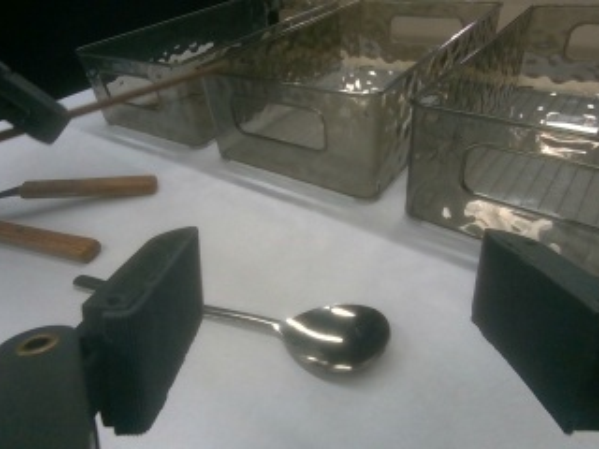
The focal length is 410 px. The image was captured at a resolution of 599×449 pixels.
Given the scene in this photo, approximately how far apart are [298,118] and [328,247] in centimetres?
9.7

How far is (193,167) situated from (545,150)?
0.850 ft

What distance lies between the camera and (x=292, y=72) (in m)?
0.42

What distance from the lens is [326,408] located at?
6.66 inches

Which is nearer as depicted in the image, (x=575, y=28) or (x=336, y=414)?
(x=336, y=414)

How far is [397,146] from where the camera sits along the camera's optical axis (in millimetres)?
281

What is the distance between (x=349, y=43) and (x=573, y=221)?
369 mm

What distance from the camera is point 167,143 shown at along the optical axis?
1.273 ft

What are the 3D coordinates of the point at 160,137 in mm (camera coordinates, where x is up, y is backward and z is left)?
(84, -393, 135)

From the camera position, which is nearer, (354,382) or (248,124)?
(354,382)

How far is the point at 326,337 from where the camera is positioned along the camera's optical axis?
0.18m

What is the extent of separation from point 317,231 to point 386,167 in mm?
66

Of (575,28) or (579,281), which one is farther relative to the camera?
(575,28)

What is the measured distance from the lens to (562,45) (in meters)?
0.37

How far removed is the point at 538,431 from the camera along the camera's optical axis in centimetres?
15.4

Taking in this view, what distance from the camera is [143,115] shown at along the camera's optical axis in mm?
387

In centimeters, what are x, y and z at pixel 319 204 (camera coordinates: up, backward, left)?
(1.4, -28.5, -1.4)
